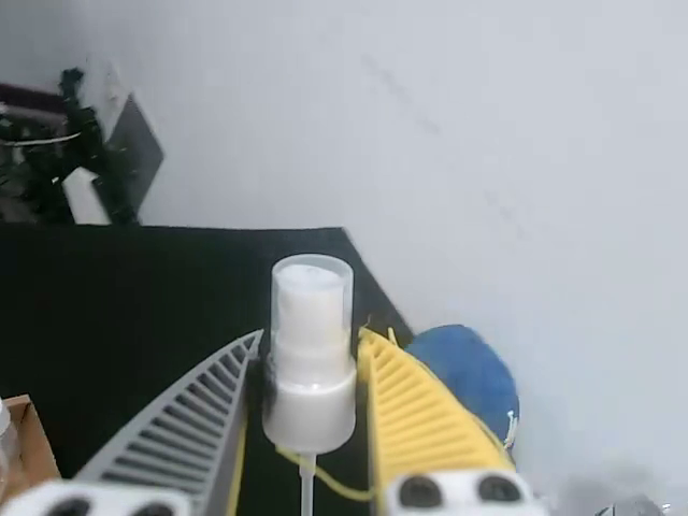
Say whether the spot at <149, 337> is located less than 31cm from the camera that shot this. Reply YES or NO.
NO
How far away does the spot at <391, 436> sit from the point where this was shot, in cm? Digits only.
9.5
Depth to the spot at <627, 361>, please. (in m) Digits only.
0.567
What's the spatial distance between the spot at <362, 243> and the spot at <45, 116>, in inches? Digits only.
61.7
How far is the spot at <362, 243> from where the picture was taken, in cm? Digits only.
83.9
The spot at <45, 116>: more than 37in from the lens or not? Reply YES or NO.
YES
